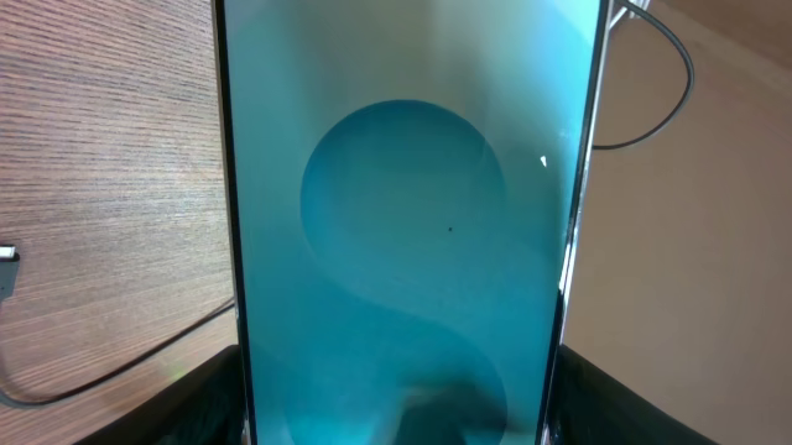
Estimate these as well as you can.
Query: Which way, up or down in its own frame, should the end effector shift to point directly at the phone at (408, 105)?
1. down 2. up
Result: 2
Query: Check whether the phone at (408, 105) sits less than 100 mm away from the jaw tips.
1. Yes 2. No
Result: 1
